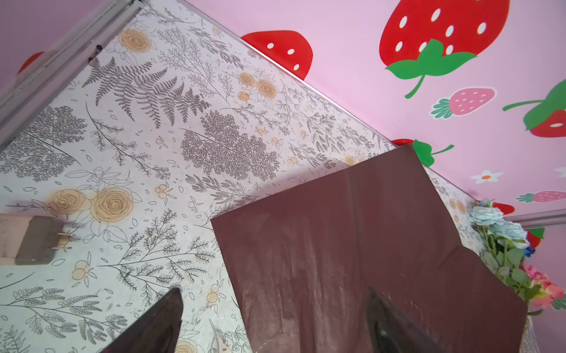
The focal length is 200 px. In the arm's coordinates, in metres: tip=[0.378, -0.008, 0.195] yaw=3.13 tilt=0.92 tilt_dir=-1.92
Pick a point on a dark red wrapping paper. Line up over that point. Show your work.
Dark red wrapping paper: at (360, 228)
Spot straight below the gripper: (215, 281)
Gap right in the picture ≈ 0.258 m
Gap up in the picture ≈ 0.078 m
Picture right, in the arm's axes = (cos(yaw), sin(yaw)) = (cos(3.13), sin(3.13)) = (-1.000, 0.012)
Picture up, in the arm's axes = (-sin(yaw), cos(yaw)) = (-0.012, -1.000)
Move = gap right × picture right + gap up × picture up = 0.258 × (-1.000, 0.012) + 0.078 × (-0.012, -1.000) = (-0.259, -0.075) m
Target = tip + move = (0.378, -0.008) + (-0.259, -0.075) = (0.119, -0.083) m
Length of the move = √((-0.259)² + (-0.075)²) = 0.270 m
Lined up to begin with (within 0.02 m)? 0.270 ≥ 0.02, so no
